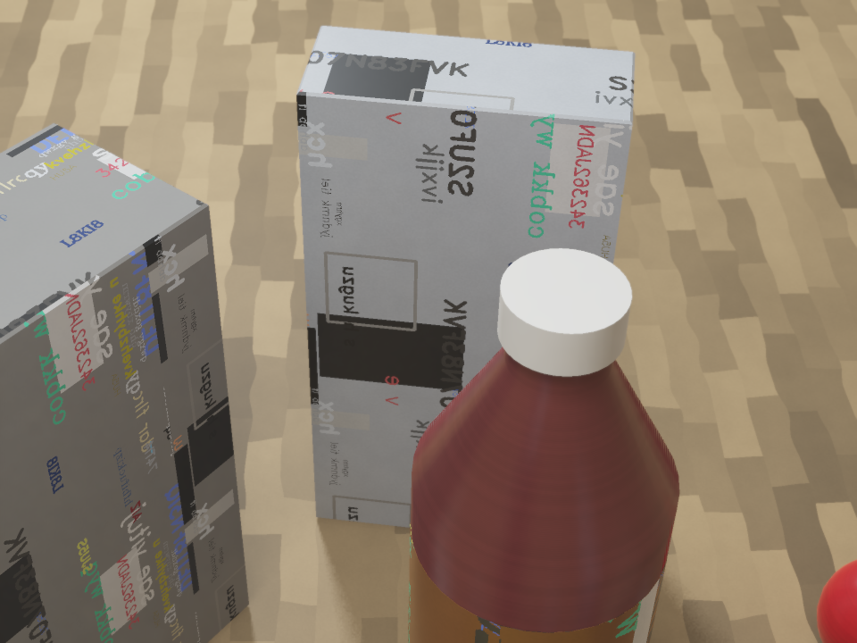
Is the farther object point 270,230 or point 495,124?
point 270,230

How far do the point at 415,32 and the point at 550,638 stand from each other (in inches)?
20.21

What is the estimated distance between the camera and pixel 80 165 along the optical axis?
1.320 ft

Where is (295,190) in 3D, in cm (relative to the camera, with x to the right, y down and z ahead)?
(-6.5, -6.3, 69.5)

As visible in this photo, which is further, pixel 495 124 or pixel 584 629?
pixel 495 124

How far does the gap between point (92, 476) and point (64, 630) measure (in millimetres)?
54

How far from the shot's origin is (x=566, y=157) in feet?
1.37

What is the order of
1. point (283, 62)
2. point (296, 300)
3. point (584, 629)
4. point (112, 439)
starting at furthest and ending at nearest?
point (283, 62) > point (296, 300) > point (112, 439) > point (584, 629)

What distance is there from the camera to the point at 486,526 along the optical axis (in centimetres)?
34.3

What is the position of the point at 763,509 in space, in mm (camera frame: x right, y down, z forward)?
(128, 72, 549)

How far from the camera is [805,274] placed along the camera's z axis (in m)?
0.66

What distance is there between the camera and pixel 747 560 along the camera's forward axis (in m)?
0.53

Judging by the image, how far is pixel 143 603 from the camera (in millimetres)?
452

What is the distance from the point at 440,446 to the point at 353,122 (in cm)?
11.2

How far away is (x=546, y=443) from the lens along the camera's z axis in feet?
1.09

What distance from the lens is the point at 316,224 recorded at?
44.7cm

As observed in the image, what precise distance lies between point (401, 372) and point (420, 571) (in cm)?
12.1
